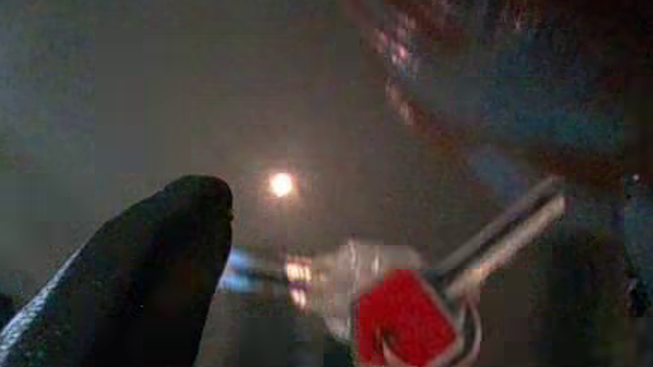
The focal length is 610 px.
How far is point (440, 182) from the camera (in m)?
0.14
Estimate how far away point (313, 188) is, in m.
0.15
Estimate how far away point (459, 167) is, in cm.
14.5
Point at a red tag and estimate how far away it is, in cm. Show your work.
Position in the image: (402, 315)
Edges: (353, 316), (453, 322)
Apparent size = √((453 − 353)² + (322 − 316)²) = 100 px
Physical size ≈ 1.9 cm
Depth = focal length × physical size / apparent size = 610 × 1.9 / 100 = 11.6 cm
